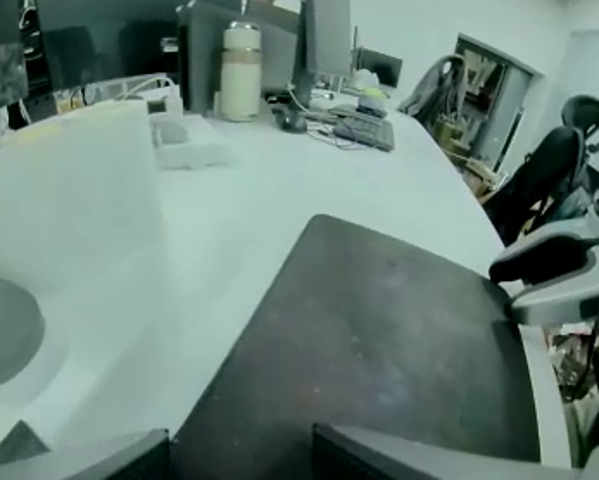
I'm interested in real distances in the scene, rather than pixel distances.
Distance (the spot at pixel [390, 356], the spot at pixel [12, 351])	21 cm.
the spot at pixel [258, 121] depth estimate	60 cm.
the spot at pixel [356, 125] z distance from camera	63 cm.
